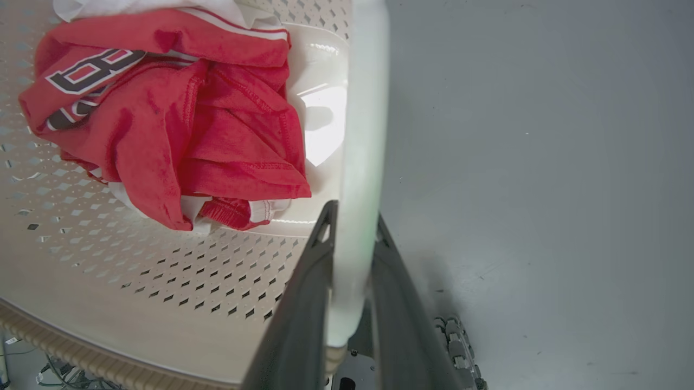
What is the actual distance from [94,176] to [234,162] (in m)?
0.139

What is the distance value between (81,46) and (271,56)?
15.0cm

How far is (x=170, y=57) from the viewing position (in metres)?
0.222

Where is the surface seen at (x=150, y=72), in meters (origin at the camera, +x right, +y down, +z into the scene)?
(-0.157, -0.097, 0.213)

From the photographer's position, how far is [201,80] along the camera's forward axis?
21.9 centimetres

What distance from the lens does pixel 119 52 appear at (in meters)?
0.205

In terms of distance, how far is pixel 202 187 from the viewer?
23.0 centimetres

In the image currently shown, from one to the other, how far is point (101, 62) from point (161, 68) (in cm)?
4.4

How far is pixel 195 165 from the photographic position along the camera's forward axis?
23.0 centimetres

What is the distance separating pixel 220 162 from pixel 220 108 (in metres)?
0.049

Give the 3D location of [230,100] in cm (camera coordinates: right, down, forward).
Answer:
(-10.0, -8.0, 23.3)

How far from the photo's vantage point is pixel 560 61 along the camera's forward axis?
0.311 metres

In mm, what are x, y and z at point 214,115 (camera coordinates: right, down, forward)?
(-114, -67, 234)

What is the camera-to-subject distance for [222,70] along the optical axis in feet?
0.752

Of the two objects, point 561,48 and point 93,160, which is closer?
point 93,160

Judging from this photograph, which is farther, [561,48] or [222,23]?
[561,48]

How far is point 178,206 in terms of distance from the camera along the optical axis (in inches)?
8.58

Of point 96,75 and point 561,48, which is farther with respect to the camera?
point 561,48

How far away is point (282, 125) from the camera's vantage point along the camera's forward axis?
25.1 centimetres

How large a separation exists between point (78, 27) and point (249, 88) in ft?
0.439

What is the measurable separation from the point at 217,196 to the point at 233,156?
0.039 meters
